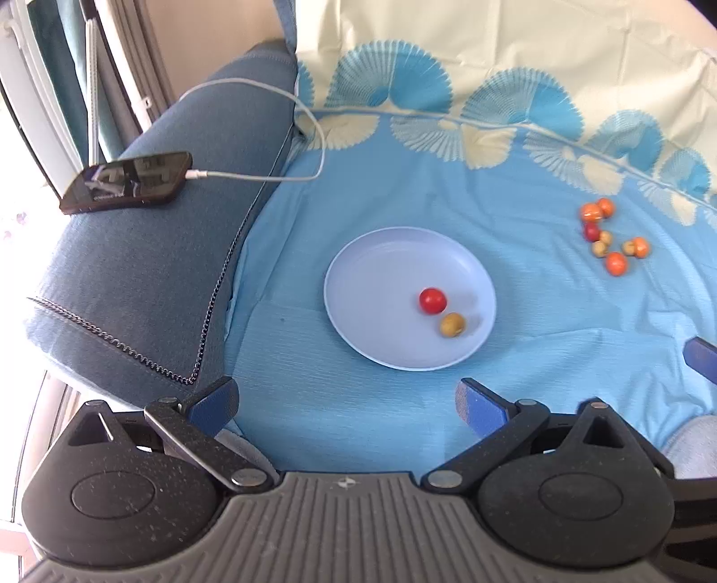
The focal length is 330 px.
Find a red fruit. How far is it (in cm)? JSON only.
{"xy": [431, 300], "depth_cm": 36.1}
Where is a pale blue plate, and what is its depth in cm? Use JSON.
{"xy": [374, 282], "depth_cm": 39.6}
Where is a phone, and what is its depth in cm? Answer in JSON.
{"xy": [148, 179], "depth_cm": 27.9}
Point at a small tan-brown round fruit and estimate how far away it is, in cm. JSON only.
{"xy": [454, 322], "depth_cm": 34.9}
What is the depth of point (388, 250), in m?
0.420
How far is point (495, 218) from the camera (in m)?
0.466
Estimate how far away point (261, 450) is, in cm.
30.7
